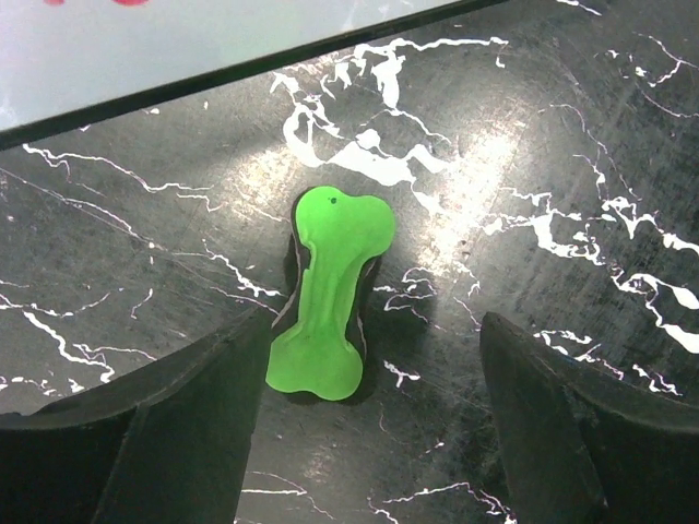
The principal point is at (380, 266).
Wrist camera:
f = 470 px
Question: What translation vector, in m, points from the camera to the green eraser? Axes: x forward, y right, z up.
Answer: (0.152, -0.012, 0.014)

